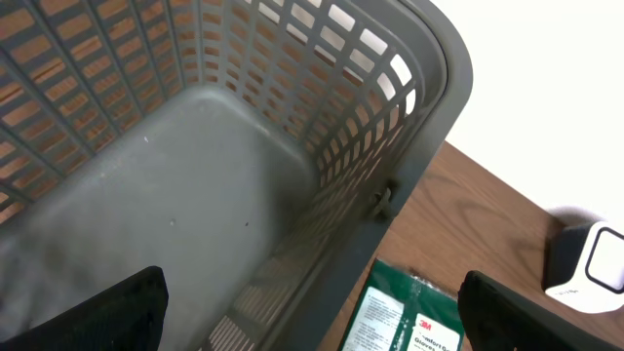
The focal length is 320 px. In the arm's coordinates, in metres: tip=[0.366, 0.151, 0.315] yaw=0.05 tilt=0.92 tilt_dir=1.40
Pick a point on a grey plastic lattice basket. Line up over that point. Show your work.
Grey plastic lattice basket: pixel (215, 121)
Going straight down, the gripper lands at: (238, 310)
Error right in the picture ≈ -0.059 m
Error up in the picture ≈ 0.249 m
Picture right, in the arm's axes = (cos(yaw), sin(yaw)) = (cos(0.05), sin(0.05)) = (0.999, 0.050)
Picture up, in the arm's axes = (-sin(yaw), cos(yaw)) = (-0.050, 0.999)
Move = error right * picture right + error up * picture up = -0.059 * (0.999, 0.050) + 0.249 * (-0.050, 0.999) = (-0.071, 0.246) m
New position = tip + move = (0.366, 0.151) + (-0.071, 0.246) = (0.295, 0.397) m
Length of the move = sqrt((-0.071)^2 + 0.246^2) = 0.256 m
Lined up before moving (within 0.02 m)? 0.256 >= 0.02, so no
